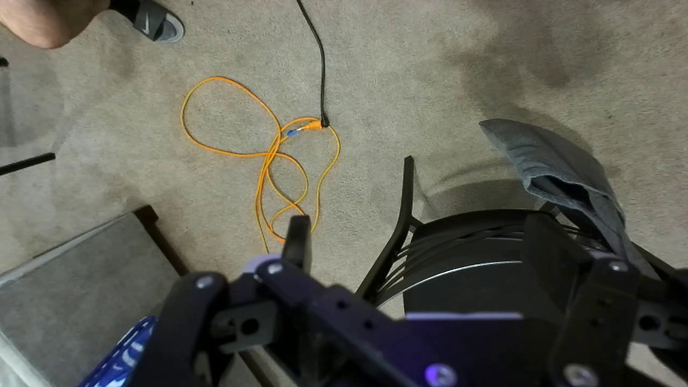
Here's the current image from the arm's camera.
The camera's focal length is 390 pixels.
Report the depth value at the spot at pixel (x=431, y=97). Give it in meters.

In camera coordinates, the spot at pixel (x=431, y=97) has a depth of 1.3 meters.

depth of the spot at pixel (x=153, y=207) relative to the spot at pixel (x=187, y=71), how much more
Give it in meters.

From the camera, the spot at pixel (x=153, y=207) is more distant than the spot at pixel (x=187, y=71) by 0.3 meters.

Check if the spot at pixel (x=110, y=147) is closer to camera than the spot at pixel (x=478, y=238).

no

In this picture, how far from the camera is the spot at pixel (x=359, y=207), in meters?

The camera depth at the spot at pixel (x=359, y=207) is 1.5 meters.

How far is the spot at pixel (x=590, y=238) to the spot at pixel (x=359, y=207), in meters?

The actual distance between the spot at pixel (x=590, y=238) and the spot at pixel (x=359, y=207) is close to 0.9 meters.

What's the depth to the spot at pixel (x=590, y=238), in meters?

The camera is separated from the spot at pixel (x=590, y=238) by 0.7 meters.

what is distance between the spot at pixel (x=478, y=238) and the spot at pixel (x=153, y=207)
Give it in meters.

The Euclidean distance from the spot at pixel (x=478, y=238) to the spot at pixel (x=153, y=207) measures 1.5 meters.

